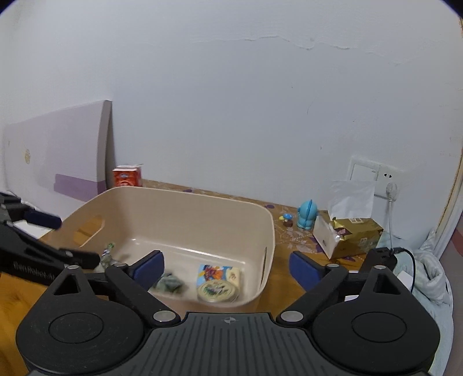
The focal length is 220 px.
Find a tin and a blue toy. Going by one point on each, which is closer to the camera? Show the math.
Tin: at (216, 291), depth ~ 27.0 cm
Blue toy: at (307, 215), depth ~ 47.8 cm
Depths: 27.0 < 47.8
Answer: tin
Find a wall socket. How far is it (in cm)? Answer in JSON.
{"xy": [386, 175], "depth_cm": 46.7}
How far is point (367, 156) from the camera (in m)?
0.473
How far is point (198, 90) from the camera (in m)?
0.540
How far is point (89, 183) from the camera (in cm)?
68.2
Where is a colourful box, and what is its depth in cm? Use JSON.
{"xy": [218, 273], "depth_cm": 32.3}
